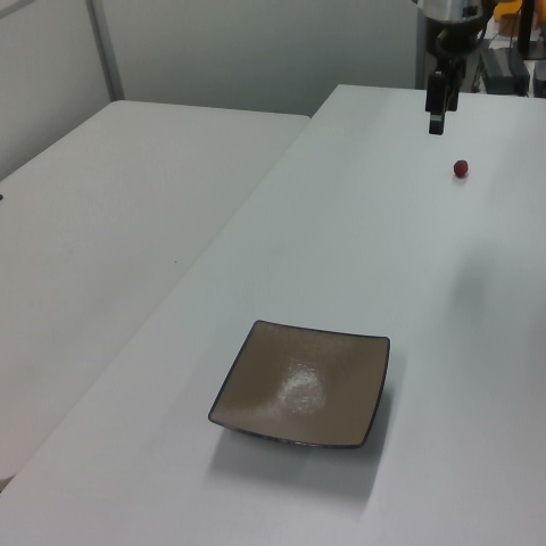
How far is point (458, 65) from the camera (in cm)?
106.9
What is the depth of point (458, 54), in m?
1.020
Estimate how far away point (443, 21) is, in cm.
100.2
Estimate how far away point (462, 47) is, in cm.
101.5
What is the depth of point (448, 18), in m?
0.984
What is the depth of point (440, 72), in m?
1.024
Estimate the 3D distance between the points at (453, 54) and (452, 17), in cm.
5.5
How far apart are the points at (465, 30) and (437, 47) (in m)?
0.046
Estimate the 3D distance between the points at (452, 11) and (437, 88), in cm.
10.8
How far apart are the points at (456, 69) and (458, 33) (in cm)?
6.2
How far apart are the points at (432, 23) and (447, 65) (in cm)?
6.5
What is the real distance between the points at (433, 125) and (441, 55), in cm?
10.6
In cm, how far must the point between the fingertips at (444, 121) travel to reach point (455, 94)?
5.2
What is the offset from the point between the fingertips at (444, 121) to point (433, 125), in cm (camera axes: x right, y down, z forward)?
-2.6, 1.8, -4.9
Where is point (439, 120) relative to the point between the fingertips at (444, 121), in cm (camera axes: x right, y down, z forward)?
-1.9, 1.1, -5.8
